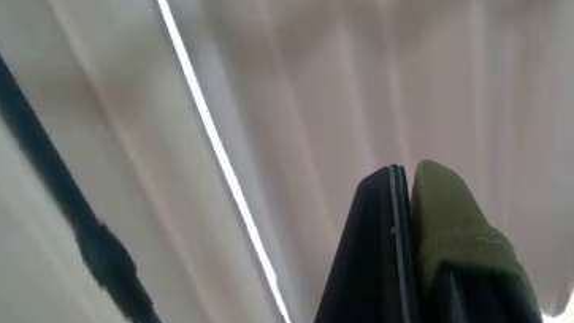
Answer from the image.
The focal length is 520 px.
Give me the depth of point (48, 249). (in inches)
30.4

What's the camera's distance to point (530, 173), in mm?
896

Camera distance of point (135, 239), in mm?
817

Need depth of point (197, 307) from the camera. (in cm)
92.7

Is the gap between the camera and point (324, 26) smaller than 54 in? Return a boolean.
true

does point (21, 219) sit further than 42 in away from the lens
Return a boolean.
false

